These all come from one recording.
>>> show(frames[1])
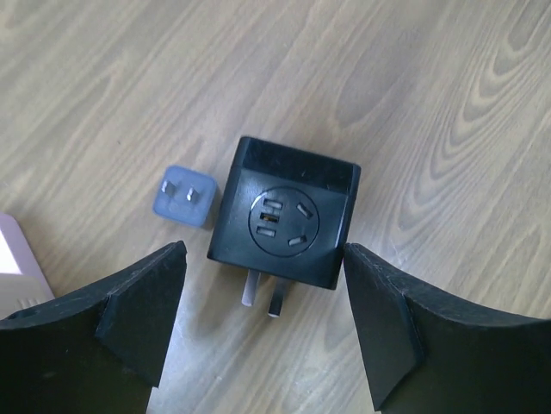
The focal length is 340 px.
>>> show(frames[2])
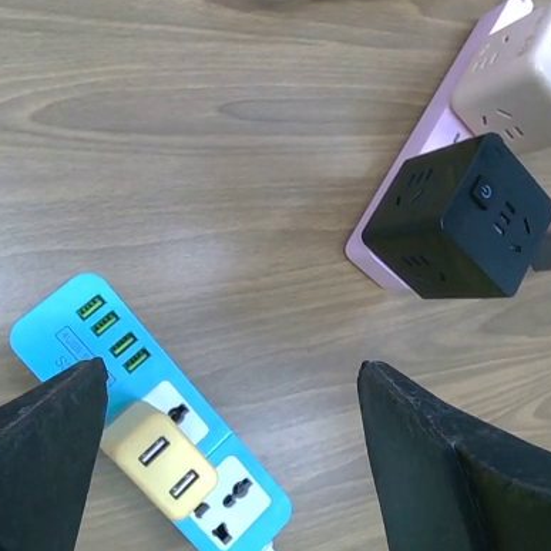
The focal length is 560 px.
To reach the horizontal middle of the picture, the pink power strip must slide left.
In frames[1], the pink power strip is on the left.
